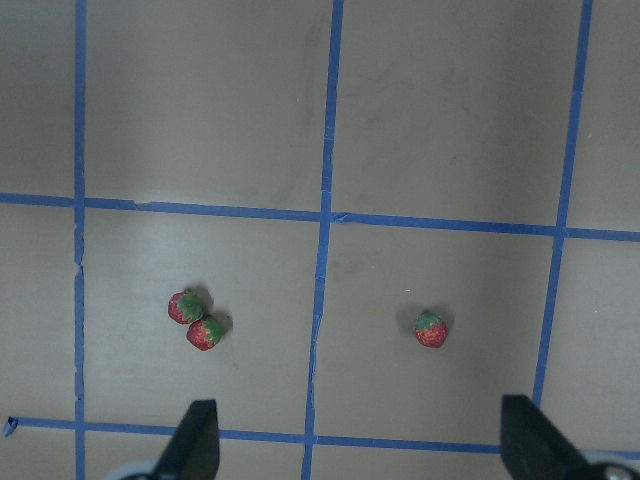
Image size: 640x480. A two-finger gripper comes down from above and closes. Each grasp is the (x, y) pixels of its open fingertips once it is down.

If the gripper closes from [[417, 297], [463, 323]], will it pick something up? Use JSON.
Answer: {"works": false, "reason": "slips"}

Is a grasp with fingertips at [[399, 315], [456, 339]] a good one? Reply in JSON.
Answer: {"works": true}

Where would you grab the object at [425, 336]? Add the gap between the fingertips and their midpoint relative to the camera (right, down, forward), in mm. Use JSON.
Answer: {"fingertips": [[407, 341], [449, 312]], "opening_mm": 52, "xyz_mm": [109, 87, 472]}

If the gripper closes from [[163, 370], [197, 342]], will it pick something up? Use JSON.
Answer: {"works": false, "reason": "finger_hits_object"}

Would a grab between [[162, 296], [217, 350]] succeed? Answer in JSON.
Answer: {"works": true}

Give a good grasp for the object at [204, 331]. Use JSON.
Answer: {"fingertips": [[176, 333], [216, 302]]}

